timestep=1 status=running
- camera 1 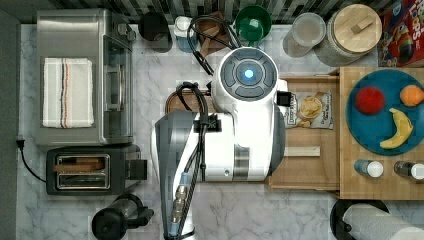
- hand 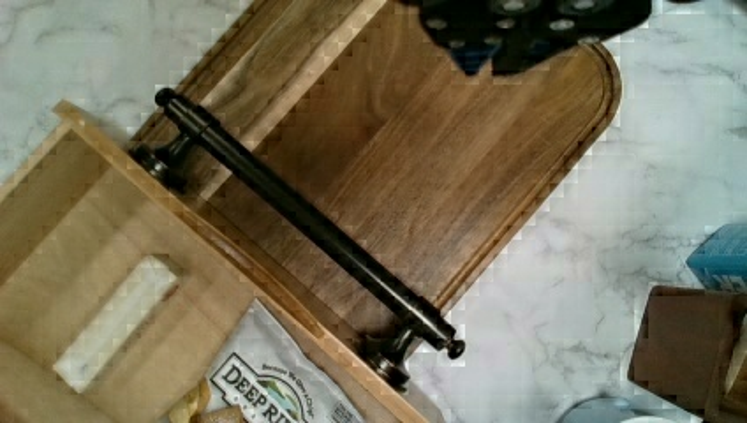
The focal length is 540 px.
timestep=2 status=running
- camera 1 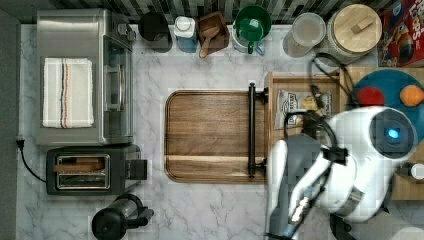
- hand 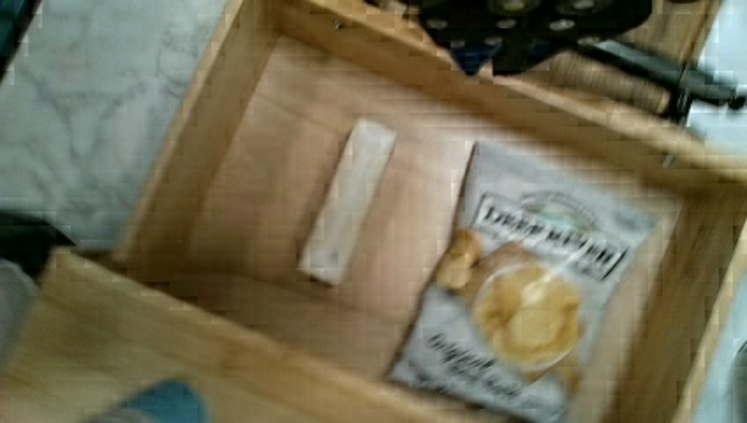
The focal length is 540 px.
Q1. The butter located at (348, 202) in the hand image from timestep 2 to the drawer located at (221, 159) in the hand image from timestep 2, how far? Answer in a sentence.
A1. I'd say 107 mm.

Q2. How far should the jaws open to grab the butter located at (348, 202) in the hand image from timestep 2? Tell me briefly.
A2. Somewhere near 30 mm.

